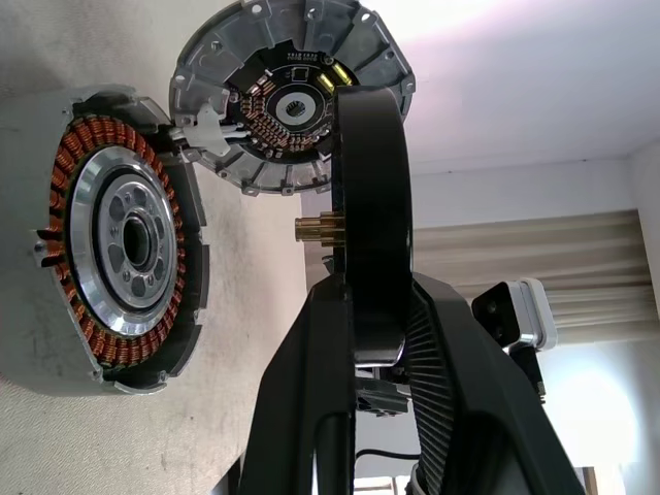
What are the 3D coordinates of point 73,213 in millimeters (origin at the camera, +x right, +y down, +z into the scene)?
(-63, -9, 97)

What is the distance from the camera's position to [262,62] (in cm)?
12.4

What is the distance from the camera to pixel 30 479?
0.115 metres

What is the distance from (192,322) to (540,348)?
0.193 meters

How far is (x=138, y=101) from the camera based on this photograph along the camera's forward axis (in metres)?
0.118

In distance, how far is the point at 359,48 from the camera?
0.123 m

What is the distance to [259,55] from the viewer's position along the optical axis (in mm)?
121

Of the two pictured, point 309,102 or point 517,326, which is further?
point 517,326

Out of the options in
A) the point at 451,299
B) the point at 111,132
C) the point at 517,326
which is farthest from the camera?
the point at 517,326

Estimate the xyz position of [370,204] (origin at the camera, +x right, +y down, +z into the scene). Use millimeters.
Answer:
(8, -10, 87)

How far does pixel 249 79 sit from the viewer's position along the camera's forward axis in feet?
0.421

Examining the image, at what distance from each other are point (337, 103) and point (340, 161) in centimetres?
2.1

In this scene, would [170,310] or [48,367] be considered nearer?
[48,367]

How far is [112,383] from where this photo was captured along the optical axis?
108mm

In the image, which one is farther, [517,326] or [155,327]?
[517,326]

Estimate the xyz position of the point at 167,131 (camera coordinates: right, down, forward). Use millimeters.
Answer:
(-56, -40, 136)

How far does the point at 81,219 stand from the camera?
100mm

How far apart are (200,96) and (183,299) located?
76 mm

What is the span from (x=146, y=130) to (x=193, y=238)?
0.045 metres

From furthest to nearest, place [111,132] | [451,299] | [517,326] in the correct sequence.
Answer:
[517,326]
[111,132]
[451,299]

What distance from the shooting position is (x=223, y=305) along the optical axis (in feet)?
0.976

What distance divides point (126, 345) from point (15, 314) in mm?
34

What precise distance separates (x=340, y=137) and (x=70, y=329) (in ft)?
0.244
